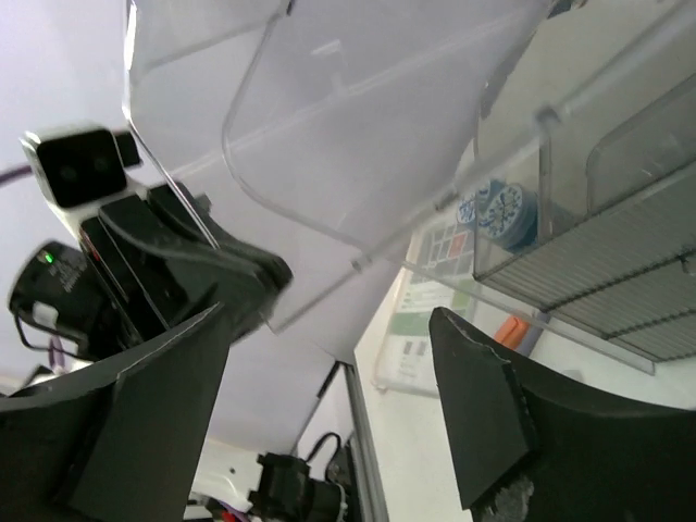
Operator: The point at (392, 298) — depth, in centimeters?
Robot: about 79 cm
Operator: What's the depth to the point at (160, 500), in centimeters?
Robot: about 9 cm
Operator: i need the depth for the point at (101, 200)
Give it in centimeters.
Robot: about 26 cm
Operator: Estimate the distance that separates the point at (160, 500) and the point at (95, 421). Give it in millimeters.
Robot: about 36 mm
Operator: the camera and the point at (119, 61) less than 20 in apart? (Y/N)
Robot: N
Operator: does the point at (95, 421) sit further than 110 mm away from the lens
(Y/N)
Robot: N
